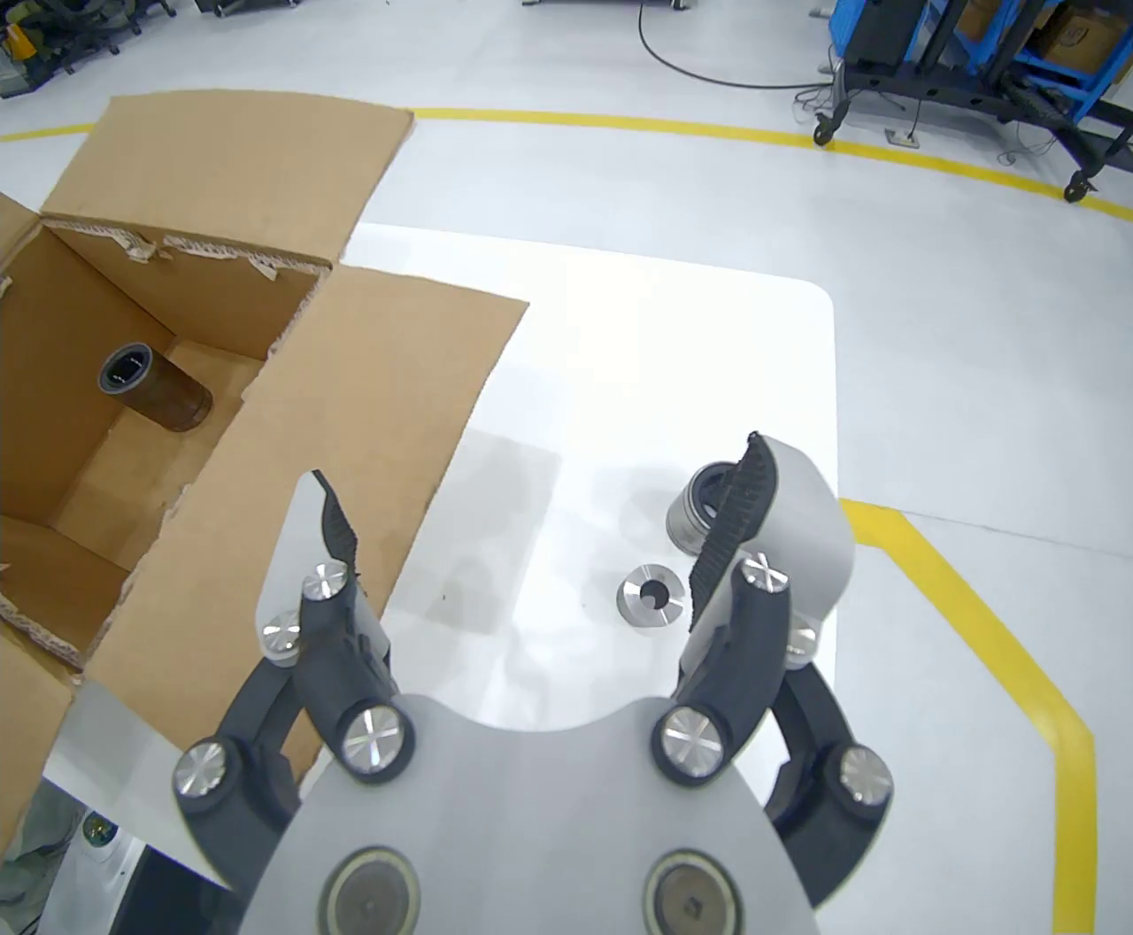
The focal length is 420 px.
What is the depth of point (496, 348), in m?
0.196
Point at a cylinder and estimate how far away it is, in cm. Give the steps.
Position in the image: (139, 378)
Edge pixels: (140, 414), (171, 362)
Span in pixels = sqrt((171 - 140)**2 + (414 - 362)**2) = 61 px
Actual span ~ 5.1 cm
Depth = focal length * actual span / span in pixels = 420 * 5.1 / 61 = 35.1 cm
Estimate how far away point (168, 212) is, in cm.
26.3
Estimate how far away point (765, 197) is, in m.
1.376
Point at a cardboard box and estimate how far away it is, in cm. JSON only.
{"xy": [198, 222], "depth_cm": 25.6}
